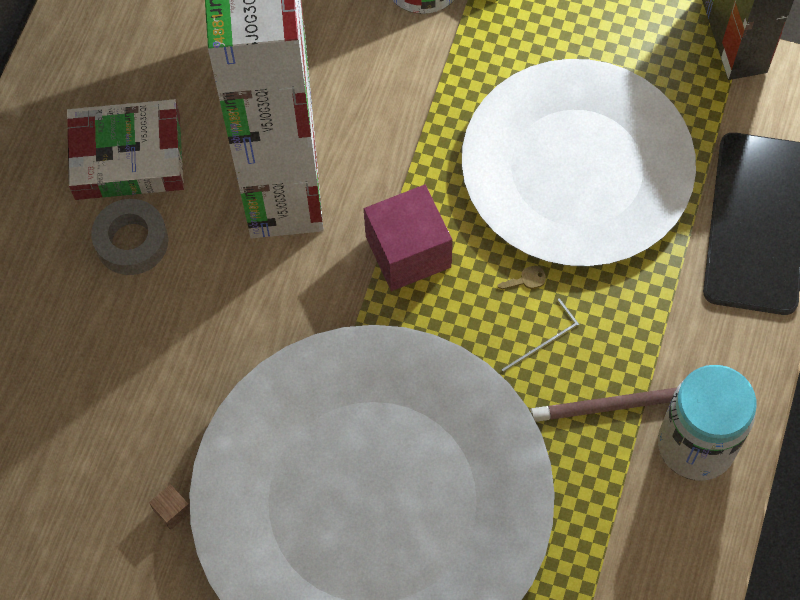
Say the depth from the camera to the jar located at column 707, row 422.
It's roughly 1.16 m from the lens.
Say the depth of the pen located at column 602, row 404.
It's roughly 1.26 m from the lens.
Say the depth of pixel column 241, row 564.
It's roughly 1.21 m from the lens.
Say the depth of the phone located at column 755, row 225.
It's roughly 1.32 m from the lens.
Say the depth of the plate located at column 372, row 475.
It's roughly 1.25 m from the lens.
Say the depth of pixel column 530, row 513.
It's roughly 1.22 m from the lens.
